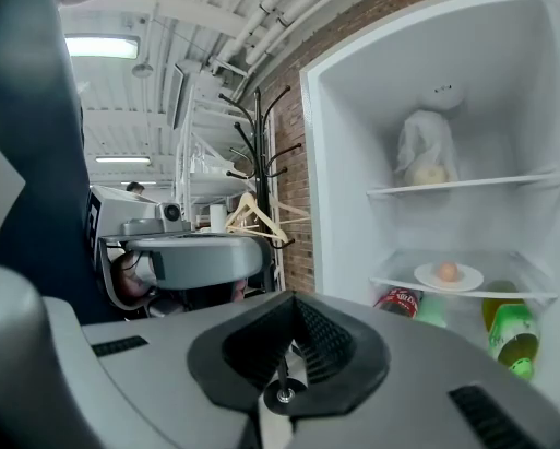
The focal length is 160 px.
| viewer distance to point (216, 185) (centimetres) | 117 |
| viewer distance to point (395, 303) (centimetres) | 32 |
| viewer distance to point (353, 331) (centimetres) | 6 |
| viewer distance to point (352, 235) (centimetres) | 30 |
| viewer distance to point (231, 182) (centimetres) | 114 |
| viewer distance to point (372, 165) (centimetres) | 36 |
